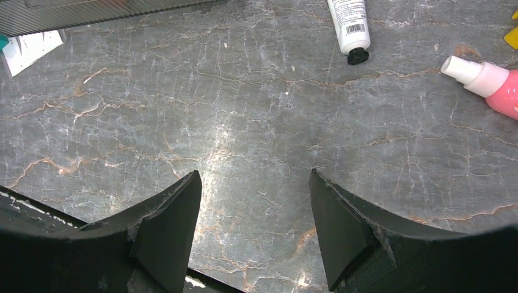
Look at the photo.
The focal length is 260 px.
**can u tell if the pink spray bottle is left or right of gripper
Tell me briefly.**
Confirmed: right.

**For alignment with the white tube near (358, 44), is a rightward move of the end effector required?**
Yes

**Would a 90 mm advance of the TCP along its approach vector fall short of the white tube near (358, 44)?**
Yes

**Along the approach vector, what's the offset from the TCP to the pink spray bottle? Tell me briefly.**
About 80 mm along the axis.

